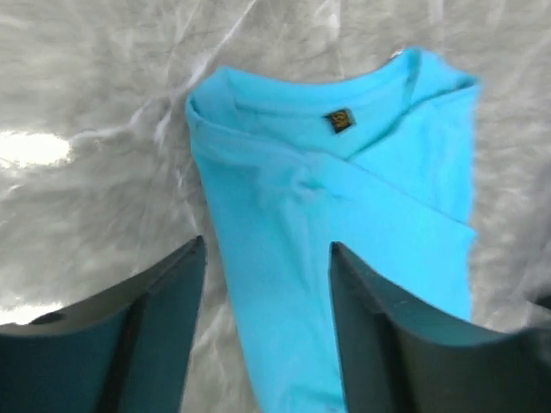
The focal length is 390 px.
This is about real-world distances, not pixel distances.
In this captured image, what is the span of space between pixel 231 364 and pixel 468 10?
34.4 centimetres

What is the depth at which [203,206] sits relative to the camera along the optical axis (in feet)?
0.837

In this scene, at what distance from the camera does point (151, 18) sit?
22.5 centimetres

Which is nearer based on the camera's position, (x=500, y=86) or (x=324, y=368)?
(x=324, y=368)

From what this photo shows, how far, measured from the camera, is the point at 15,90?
0.204 metres

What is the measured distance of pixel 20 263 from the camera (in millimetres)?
217

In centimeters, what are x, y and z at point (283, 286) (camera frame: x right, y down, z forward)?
(0.6, 5.8, 28.4)

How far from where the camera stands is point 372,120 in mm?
296

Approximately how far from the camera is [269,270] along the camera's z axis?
27.7 centimetres

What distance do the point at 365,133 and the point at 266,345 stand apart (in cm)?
17.5

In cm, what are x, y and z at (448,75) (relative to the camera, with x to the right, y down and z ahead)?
(14.4, -10.9, 32.0)

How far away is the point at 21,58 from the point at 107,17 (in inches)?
1.95

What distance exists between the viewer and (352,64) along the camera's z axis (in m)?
0.285

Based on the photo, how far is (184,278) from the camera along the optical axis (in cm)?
12.1

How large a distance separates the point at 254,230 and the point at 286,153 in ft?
0.187

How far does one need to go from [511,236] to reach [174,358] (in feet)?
1.280

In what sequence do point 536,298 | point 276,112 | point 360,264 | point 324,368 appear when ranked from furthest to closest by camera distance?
point 536,298 → point 324,368 → point 276,112 → point 360,264

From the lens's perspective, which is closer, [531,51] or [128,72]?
[128,72]

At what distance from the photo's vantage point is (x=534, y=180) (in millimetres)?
395

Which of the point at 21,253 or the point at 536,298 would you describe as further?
the point at 536,298

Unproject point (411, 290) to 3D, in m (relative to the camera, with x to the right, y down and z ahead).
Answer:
(0.118, 0.073, 0.336)

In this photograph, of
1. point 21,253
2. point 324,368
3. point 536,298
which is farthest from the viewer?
point 536,298

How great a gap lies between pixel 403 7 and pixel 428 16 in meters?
0.026
